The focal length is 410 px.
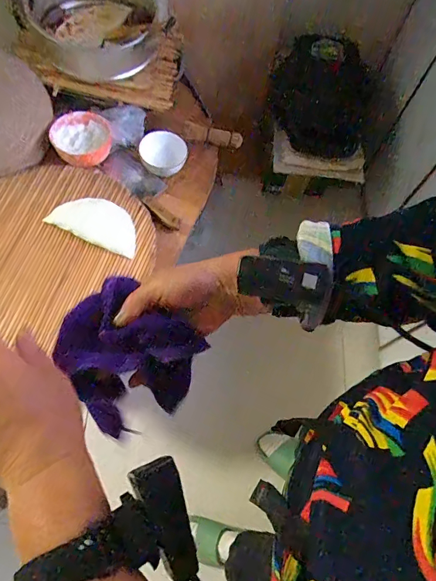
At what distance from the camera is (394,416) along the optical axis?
0.960 ft

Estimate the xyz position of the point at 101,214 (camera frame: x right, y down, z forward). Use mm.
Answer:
(-281, -182, 980)

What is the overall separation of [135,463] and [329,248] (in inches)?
42.56

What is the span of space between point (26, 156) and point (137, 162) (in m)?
0.28

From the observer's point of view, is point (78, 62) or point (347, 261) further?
point (78, 62)

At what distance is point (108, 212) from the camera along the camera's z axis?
3.225 feet

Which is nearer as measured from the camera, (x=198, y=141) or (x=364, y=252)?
(x=364, y=252)

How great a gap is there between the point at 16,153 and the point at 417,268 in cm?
105.3

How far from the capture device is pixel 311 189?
1270mm

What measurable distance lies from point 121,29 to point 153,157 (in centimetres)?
35.1

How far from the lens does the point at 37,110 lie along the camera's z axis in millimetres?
1027

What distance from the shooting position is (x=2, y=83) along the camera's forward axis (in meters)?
0.97

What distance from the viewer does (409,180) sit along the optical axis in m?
1.19

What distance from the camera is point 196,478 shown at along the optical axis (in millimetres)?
1247

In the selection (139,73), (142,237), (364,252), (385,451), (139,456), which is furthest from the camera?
(139,456)

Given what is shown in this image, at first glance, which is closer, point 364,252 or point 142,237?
point 364,252

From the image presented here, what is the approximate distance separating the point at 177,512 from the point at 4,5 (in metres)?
1.15

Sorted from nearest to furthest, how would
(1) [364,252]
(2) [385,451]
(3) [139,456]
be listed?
(2) [385,451]
(1) [364,252]
(3) [139,456]

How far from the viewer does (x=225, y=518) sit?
1.22 metres

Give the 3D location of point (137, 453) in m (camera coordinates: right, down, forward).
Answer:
(-0.239, 0.485, 1.212)

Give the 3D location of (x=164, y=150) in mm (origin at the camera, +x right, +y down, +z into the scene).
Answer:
(-140, -370, 1076)

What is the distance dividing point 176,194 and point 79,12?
507 mm

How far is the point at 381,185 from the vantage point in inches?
48.88
